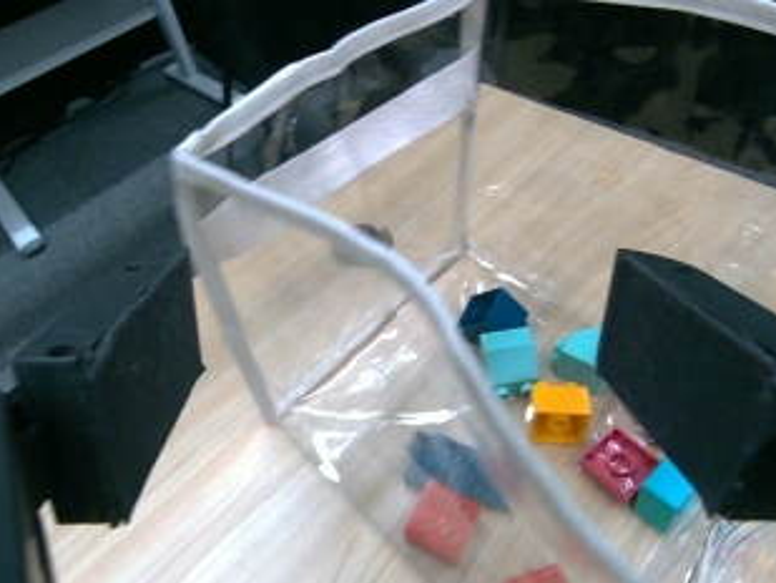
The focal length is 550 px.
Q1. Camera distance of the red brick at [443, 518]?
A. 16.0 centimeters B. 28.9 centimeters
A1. B. 28.9 centimeters

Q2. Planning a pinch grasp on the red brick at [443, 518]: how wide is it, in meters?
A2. 0.031 meters.

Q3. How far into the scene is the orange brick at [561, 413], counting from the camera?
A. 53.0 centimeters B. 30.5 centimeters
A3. B. 30.5 centimeters

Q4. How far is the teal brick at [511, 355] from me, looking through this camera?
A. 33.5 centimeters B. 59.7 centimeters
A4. A. 33.5 centimeters

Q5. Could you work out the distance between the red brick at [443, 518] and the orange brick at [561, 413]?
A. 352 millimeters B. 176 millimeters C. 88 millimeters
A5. C. 88 millimeters

